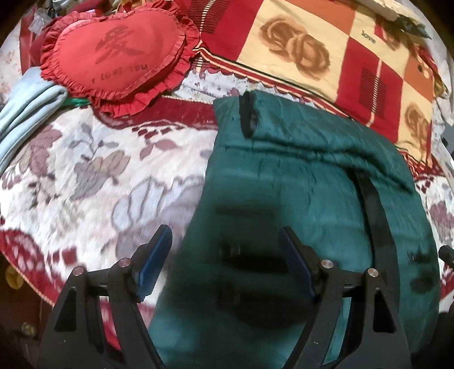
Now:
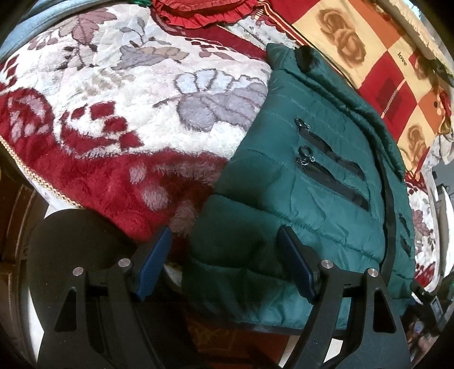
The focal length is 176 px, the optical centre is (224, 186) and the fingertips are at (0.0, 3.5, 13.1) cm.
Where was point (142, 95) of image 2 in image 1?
[91, 239]
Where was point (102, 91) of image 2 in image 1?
[66, 234]
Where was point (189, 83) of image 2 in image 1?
[123, 216]
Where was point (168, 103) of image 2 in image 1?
[110, 247]
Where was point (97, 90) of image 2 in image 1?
[62, 232]
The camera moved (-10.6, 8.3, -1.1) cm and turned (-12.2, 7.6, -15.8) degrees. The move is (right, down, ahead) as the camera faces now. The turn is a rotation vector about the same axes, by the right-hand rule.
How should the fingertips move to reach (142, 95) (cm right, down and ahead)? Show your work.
Same point in image 1: (91, 239)
Lens distortion: too large to triangulate
Depth ≈ 16.1 cm
Right of the camera ≈ -9.1 cm
Down from the camera ≈ -10.1 cm
Offset = (right, down, depth) - fingertips = (-9.1, -10.1, 16.1) - (0.0, 3.5, 13.1) = (-9.1, -13.6, 3.0) cm
Would the fingertips close on that exact spot? no
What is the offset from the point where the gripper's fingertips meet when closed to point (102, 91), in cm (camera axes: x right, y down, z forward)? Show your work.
Same point in image 1: (66, 234)
Lens distortion: too large to triangulate
Depth ≈ 15.1 cm
Right of the camera ≈ -14.8 cm
Down from the camera ≈ -11.4 cm
Offset = (right, down, depth) - fingertips = (-14.8, -11.4, 15.1) - (0.0, 3.5, 13.1) = (-14.8, -14.9, 2.0) cm
Would the fingertips close on that exact spot? no
